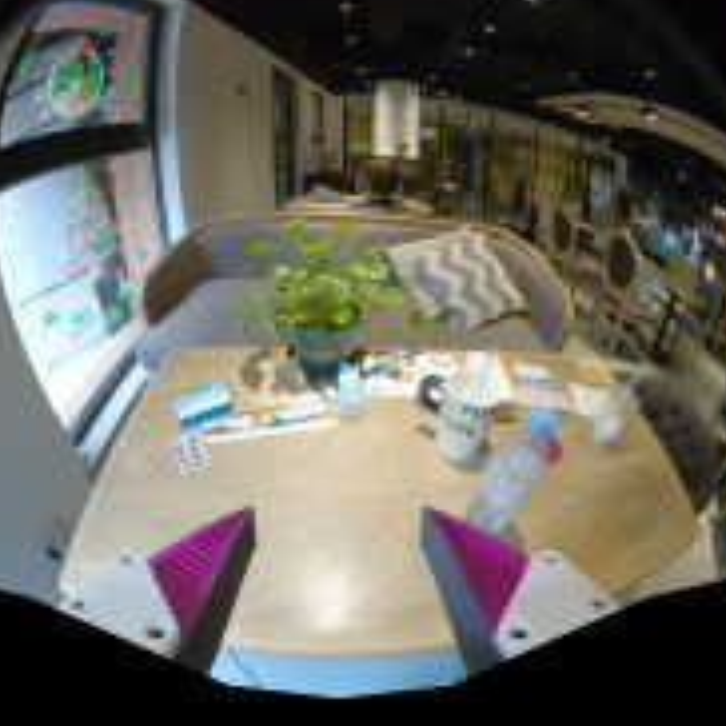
Estimate the camera's range to the grey sofa seen at (209, 313). Roughly is fine.

51 inches.

Estimate the camera's range to the potted green plant seen at (321, 305). Roughly is fine.

24 inches.

Estimate the camera's range to the light wooden table seen at (313, 516). Roughly is fine.

18 inches.

